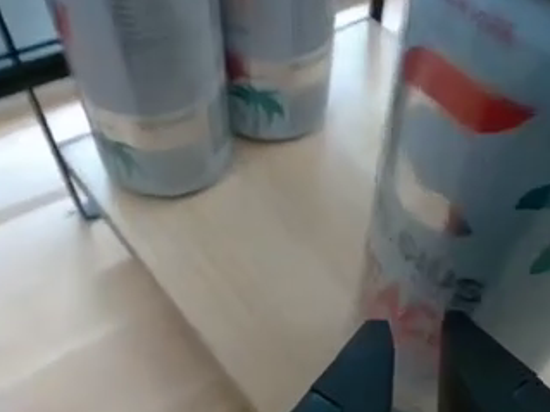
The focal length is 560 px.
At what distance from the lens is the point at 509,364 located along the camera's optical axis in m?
0.08

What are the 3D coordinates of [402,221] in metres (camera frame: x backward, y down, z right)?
(-0.101, 0.003, 0.024)

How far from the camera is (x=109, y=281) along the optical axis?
27.5 centimetres

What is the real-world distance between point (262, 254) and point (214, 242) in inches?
0.82

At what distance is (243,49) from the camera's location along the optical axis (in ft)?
0.76

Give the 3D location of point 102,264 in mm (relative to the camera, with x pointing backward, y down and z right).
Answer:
(-282, 29, -83)

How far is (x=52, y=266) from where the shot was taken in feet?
0.92

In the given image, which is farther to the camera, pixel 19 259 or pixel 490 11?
pixel 19 259

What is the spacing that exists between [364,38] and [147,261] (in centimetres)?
19.1

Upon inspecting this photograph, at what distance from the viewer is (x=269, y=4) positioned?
0.22m

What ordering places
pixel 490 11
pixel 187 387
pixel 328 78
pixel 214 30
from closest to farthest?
pixel 490 11, pixel 214 30, pixel 187 387, pixel 328 78

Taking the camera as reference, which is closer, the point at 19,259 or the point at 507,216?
the point at 507,216

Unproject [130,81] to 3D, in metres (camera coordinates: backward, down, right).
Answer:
(-0.202, -0.042, -0.049)

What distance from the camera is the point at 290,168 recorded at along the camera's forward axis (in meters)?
0.27

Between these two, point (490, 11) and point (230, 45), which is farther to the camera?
point (230, 45)

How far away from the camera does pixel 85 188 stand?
259 millimetres

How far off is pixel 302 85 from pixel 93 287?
0.14 metres

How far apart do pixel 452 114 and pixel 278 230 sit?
164 mm

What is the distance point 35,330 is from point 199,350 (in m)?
0.07

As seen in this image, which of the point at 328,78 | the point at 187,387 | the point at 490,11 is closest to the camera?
the point at 490,11

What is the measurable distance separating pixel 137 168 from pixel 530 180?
0.592 feet

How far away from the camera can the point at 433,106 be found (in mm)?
83

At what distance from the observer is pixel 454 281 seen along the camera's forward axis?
0.10 m
